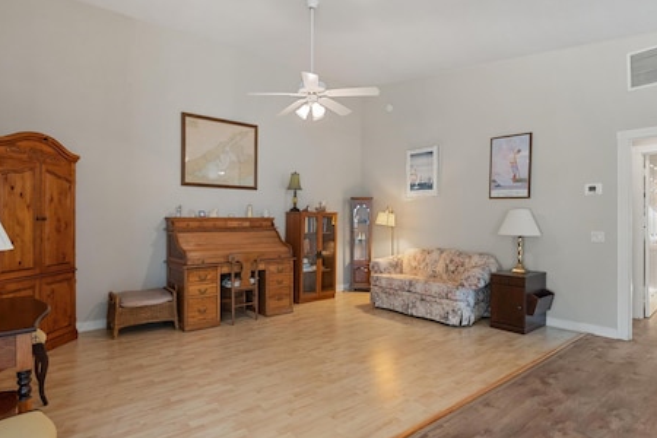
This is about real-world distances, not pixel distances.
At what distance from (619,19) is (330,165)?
4.01 meters

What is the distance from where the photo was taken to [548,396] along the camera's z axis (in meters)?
3.04

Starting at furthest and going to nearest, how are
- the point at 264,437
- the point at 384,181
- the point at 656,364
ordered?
1. the point at 384,181
2. the point at 656,364
3. the point at 264,437

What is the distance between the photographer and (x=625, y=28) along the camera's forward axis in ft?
14.3

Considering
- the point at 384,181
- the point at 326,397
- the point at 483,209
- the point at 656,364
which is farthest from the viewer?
the point at 384,181

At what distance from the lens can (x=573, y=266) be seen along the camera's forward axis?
4.89m

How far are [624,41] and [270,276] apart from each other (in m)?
4.91

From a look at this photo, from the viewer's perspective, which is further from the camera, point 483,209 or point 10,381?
point 483,209

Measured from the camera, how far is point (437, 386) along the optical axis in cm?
311

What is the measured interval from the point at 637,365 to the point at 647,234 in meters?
2.36

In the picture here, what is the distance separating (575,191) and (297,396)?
4.12 metres

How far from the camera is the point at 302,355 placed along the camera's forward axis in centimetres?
364

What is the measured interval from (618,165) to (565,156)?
0.53 m

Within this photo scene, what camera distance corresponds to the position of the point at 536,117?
5.11 meters

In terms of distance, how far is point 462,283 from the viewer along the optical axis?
4879mm

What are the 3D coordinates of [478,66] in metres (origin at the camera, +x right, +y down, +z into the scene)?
(2.08, -2.16, 5.58)

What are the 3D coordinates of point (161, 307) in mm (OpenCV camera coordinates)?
(-1905, 997, 4190)

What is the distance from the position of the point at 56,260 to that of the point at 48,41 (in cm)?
229

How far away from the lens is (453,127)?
5.85 meters

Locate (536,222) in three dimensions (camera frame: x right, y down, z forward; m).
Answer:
(2.63, 0.04, 5.13)

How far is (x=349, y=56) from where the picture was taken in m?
5.37

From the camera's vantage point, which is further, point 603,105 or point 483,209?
point 483,209

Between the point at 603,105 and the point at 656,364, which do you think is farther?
the point at 603,105
